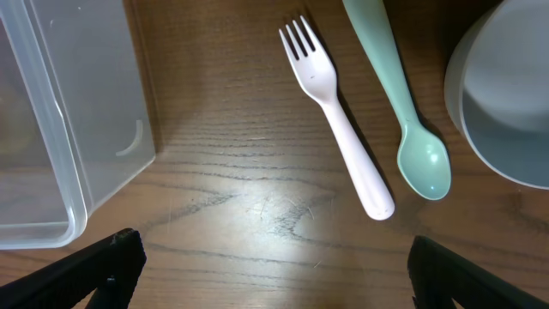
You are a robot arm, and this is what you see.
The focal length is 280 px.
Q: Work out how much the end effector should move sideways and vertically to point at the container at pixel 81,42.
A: left: 0.118 m, up: 0.063 m
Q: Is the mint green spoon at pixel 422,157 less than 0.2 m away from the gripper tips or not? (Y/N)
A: Y
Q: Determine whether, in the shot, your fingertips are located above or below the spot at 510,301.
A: above
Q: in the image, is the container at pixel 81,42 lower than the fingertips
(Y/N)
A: N
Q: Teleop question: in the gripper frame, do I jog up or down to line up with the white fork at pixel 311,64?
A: up
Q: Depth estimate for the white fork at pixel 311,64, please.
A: 0.189 m
